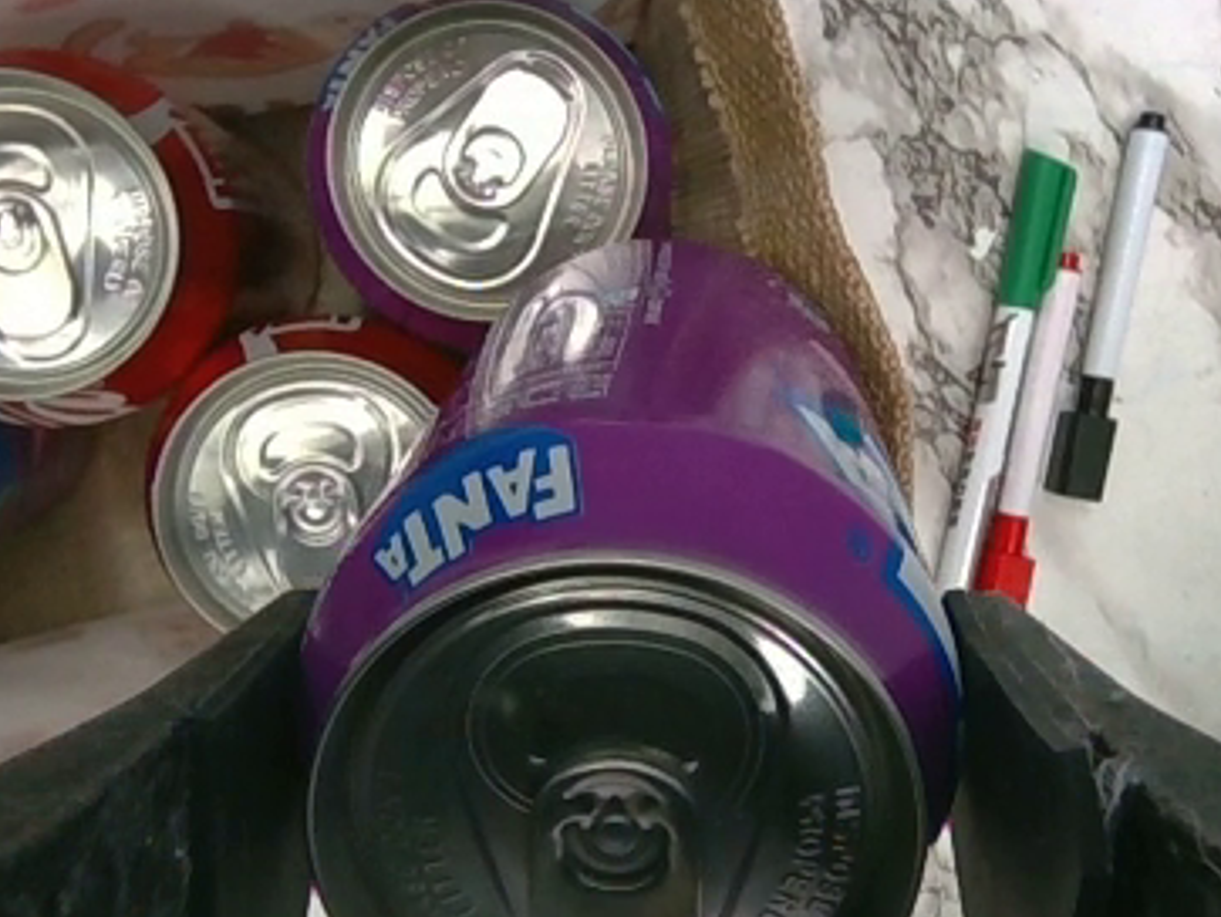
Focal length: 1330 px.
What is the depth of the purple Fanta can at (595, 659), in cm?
11.9
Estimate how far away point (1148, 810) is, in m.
0.085
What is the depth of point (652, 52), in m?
0.229
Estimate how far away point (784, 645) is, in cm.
10.9
